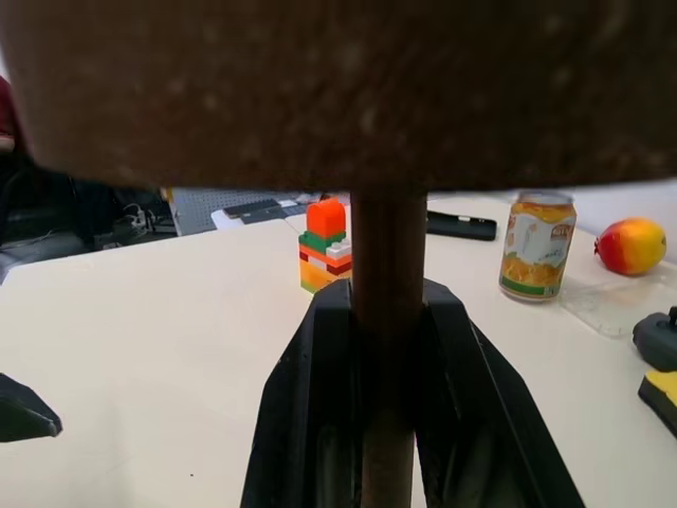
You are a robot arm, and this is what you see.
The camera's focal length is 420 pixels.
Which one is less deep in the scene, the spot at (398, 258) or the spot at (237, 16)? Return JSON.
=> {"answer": "spot at (237, 16)"}
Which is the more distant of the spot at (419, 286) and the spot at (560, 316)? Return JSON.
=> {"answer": "spot at (560, 316)"}
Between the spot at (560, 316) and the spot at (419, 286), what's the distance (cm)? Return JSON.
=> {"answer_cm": 41.5}
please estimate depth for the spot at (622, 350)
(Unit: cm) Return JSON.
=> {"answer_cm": 37.4}
